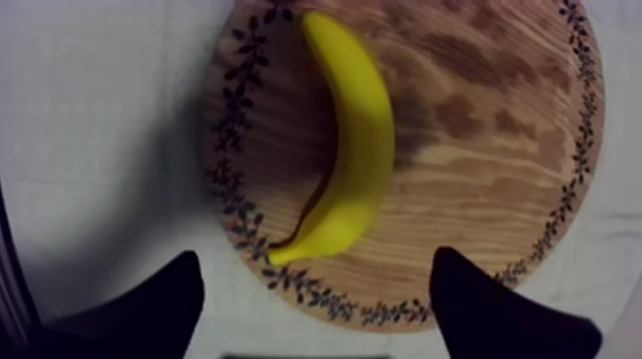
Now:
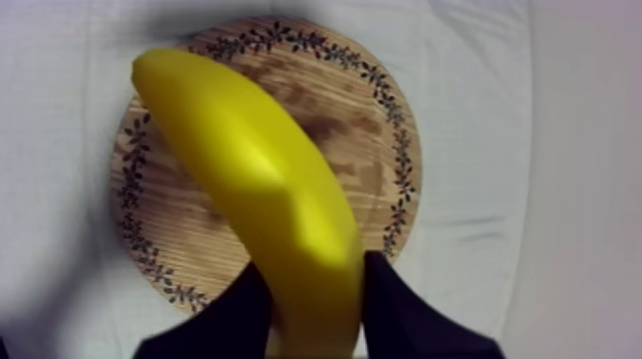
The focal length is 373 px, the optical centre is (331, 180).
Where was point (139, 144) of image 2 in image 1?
[254, 55]
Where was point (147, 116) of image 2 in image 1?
[271, 13]
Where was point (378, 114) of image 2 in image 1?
[571, 65]
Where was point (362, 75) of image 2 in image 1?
[561, 12]
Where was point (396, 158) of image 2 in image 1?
[580, 127]
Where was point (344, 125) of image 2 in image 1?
[533, 71]
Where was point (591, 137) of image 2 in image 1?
out of view
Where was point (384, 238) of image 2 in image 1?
[547, 225]
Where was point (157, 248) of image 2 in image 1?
[261, 214]
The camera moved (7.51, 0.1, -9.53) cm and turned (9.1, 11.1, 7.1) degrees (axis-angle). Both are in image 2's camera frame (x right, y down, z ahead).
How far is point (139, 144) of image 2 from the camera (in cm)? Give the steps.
In image 1: (254, 55)
Lens distortion: too large to triangulate
Depth by eye: about 28.0 cm
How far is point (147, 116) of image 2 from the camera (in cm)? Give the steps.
In image 1: (271, 13)
Lens distortion: too large to triangulate
Depth by eye: about 28.0 cm
